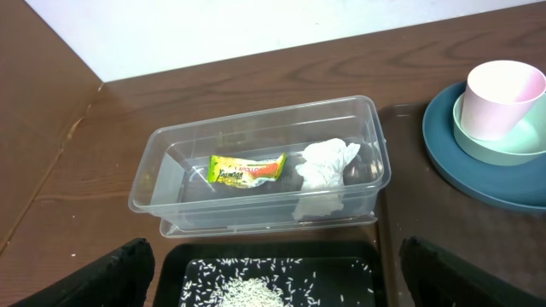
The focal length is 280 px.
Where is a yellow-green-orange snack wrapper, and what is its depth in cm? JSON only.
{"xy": [241, 173], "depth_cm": 42.6}
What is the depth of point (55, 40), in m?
0.632
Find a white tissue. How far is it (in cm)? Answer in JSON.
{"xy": [328, 156], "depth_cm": 39.4}
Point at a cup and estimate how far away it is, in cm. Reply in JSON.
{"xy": [507, 82], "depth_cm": 33.6}
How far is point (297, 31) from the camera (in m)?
0.589
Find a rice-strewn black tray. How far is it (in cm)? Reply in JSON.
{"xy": [334, 261], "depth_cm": 34.4}
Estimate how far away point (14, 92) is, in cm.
54.4
